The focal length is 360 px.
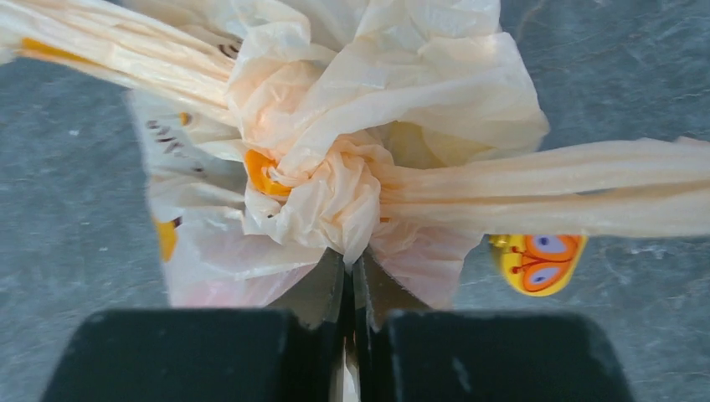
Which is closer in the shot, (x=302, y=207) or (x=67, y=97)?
(x=302, y=207)

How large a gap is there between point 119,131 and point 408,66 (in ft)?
0.815

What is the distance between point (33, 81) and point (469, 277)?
374 millimetres

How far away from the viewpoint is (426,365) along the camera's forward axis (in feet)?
0.101

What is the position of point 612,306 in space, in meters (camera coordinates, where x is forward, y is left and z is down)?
(0.227, -0.164, 0.066)

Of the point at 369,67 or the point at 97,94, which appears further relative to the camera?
the point at 97,94

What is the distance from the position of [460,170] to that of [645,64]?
0.585 ft

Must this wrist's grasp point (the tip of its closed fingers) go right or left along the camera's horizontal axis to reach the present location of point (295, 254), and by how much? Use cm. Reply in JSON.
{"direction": "left", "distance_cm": 2.0}

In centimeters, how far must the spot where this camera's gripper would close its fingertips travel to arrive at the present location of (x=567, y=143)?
17.0

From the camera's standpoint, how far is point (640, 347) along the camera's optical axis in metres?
0.225

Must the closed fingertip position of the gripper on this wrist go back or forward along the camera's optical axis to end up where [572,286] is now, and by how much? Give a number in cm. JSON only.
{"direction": "forward", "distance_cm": 8.1}

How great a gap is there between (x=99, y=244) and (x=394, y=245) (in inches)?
10.24

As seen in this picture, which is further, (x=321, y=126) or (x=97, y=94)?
(x=97, y=94)

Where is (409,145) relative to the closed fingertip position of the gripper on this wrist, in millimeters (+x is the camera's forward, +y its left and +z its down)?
(2, -24, -41)

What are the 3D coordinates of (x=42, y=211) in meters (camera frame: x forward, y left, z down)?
(0.293, 0.254, 0.007)

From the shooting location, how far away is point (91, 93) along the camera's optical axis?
0.285 m

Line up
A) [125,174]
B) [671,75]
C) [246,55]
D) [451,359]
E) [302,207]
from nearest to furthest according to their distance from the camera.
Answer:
[451,359] < [302,207] < [246,55] < [671,75] < [125,174]

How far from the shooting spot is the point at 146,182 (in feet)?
0.911

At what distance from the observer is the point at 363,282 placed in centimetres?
9.5

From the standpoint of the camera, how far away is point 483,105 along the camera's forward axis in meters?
0.141

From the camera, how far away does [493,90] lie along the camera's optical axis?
137 mm

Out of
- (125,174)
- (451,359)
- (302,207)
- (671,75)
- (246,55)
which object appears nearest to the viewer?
(451,359)

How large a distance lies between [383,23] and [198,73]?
0.077 metres

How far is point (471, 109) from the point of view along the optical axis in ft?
0.466

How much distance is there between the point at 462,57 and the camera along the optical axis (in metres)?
0.143

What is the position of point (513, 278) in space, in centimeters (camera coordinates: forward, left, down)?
(20.7, -9.2, 4.4)

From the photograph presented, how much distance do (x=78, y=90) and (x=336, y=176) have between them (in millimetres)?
282
